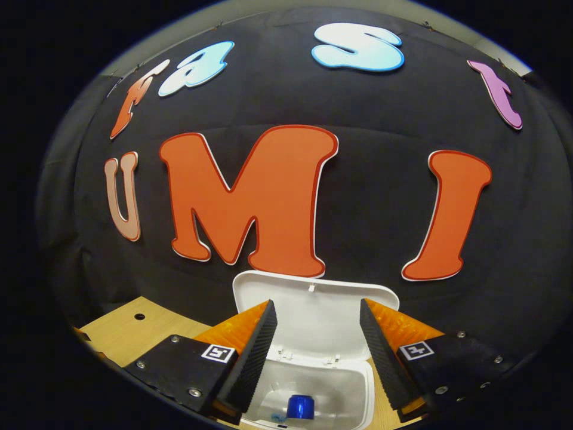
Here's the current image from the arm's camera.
Prompt: what is distance of the point at 175,161 to the camera
Response: approximately 30.8 centimeters

Prompt: The point at 338,221 from the point at 392,208, distance?
Response: approximately 9.1 centimeters

Prompt: How far into the scene is the point at 257,144, counting from the camera?
Response: approximately 27.7 centimeters

Prompt: Tell me the distance from the viewpoint to the point at 392,208.
Response: approximately 26.5 centimeters

